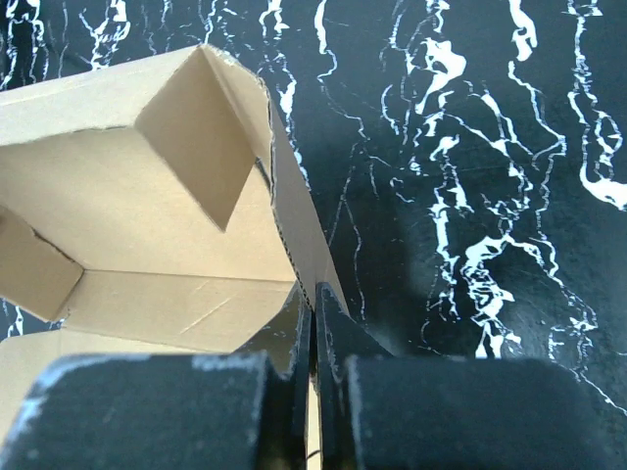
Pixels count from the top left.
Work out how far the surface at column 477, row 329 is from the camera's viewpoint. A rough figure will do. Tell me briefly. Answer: About 24 cm.
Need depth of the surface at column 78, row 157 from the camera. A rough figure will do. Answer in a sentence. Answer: That's 22 cm.
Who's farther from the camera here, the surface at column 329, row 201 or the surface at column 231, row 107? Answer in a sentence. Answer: The surface at column 329, row 201 is farther.
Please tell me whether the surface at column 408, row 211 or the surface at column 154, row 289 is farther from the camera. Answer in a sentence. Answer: The surface at column 154, row 289 is farther.
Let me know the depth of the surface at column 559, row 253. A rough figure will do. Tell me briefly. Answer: Looks like 23 cm.
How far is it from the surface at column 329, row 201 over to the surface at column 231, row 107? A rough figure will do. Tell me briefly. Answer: Somewhere around 13 cm.
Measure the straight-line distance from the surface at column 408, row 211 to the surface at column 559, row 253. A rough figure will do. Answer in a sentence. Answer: It comes to 10 cm.
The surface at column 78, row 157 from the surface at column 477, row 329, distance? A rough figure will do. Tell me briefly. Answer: Around 27 cm, point to point.
